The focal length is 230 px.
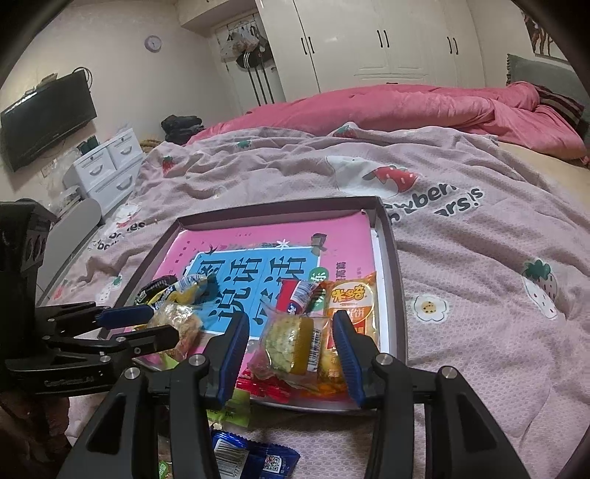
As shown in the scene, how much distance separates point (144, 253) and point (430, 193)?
1.418 ft

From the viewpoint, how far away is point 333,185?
1.128 feet

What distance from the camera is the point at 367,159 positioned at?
35.2cm

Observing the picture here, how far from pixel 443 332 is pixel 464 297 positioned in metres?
0.048

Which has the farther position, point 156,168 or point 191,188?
point 156,168

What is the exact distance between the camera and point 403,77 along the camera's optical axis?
158.7 cm

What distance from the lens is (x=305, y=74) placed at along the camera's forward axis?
1.840 m

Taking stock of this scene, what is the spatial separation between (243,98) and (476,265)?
3.515 metres

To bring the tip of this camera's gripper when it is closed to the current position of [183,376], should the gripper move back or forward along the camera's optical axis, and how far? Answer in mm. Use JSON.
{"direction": "back", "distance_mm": 67}

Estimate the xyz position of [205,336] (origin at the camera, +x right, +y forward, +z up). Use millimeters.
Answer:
(-82, 194, -74)

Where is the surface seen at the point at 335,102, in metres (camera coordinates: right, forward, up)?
(0.135, 0.583, 0.489)

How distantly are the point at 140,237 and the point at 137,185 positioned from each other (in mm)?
395

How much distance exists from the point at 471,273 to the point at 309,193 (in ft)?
0.848

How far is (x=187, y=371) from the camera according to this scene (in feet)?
0.215

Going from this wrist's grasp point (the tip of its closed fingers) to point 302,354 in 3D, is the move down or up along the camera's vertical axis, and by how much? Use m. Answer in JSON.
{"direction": "down", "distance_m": 0.019}

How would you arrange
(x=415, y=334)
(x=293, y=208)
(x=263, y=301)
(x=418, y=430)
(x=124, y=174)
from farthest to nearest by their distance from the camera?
(x=124, y=174) > (x=293, y=208) > (x=263, y=301) > (x=415, y=334) > (x=418, y=430)

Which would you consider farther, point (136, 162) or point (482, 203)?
point (136, 162)

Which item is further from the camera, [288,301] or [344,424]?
[288,301]

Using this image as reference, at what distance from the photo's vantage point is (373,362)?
0.234 feet

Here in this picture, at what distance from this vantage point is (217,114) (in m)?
2.467

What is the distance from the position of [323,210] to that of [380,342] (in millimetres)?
178

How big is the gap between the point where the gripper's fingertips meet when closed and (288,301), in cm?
4.3

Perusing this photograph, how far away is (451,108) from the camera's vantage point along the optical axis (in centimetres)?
46.5

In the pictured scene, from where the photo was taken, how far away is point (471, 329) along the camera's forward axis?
0.131 m

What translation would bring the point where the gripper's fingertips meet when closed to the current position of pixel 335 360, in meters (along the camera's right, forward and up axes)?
(0.026, 0.003, -0.029)

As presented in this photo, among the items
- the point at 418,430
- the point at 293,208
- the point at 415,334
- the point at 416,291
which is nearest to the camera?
the point at 418,430

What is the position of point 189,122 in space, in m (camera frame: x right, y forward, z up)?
(-0.982, 1.717, 1.296)
